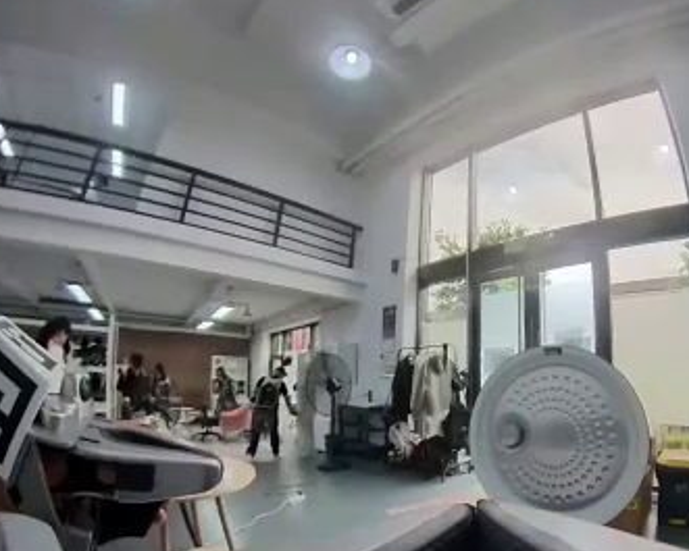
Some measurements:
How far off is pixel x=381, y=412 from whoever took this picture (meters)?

4.748 meters

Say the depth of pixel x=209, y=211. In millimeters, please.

5502 millimeters

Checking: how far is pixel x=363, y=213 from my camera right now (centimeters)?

699.8 centimeters

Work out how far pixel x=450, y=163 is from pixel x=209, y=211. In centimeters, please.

415.2 centimeters

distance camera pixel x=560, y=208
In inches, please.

139.2 inches

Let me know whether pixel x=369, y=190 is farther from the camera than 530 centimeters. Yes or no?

yes

